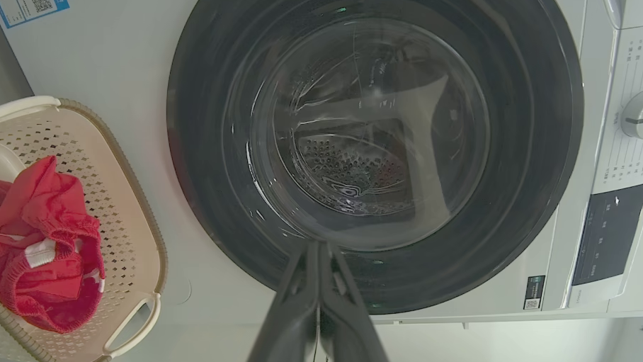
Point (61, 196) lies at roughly 33.5 centimetres from the camera.
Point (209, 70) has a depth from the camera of 38.2 centimetres.
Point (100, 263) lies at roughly 36.7 centimetres from the camera.
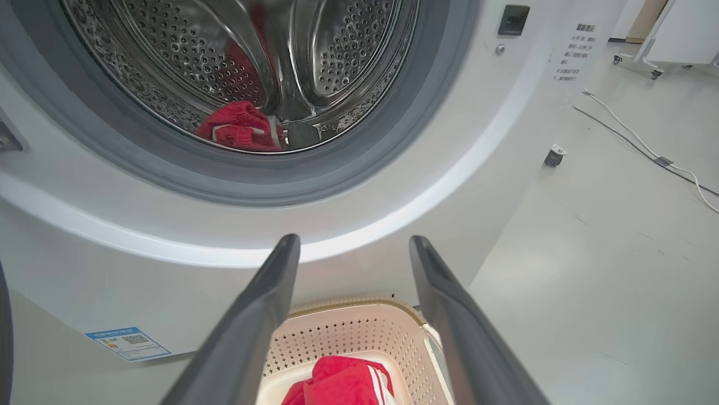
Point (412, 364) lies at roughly 35.8 centimetres from the camera.
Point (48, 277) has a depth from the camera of 26.0 centimetres.
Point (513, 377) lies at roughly 5.5 centimetres from the camera.
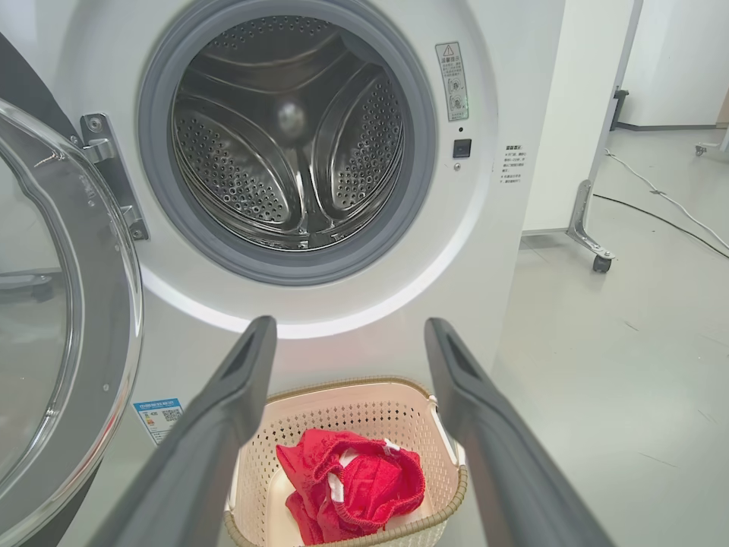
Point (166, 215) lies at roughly 41.6 centimetres from the camera.
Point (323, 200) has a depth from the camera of 47.0 centimetres.
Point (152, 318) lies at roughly 45.8 centimetres from the camera.
